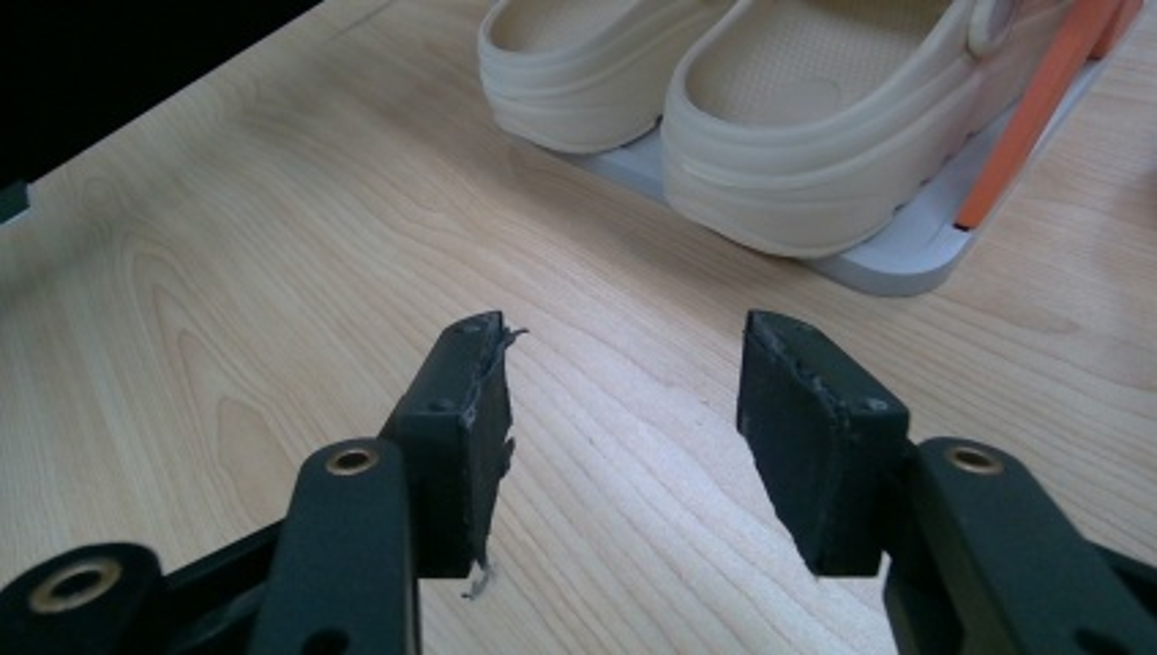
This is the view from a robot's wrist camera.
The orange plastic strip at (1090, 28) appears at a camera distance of 172 mm.
